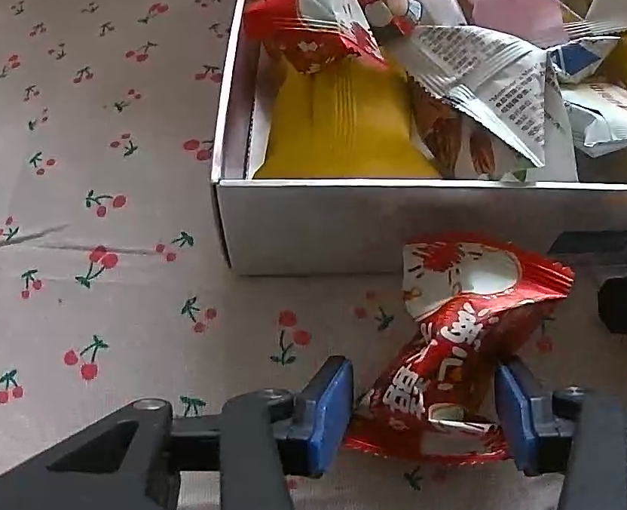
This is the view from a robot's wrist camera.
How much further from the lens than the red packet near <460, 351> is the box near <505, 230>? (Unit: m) 0.033 metres
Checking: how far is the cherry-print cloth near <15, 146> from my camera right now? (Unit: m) 0.228 metres
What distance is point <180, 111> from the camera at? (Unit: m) 0.239 metres
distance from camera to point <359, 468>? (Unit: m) 0.157 metres
